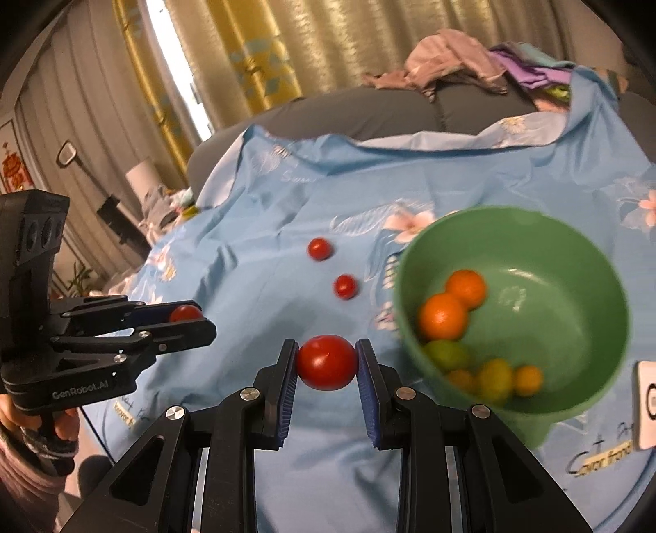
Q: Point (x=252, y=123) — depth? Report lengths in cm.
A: Its depth is about 58.8 cm.
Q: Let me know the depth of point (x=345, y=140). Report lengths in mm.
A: Close to 515 mm.
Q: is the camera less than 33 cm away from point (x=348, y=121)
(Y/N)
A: N
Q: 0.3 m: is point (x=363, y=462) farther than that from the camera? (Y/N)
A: N
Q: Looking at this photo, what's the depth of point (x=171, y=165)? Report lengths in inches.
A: I'd say 42.6 in.
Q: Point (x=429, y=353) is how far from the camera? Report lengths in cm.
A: 17.4 cm.
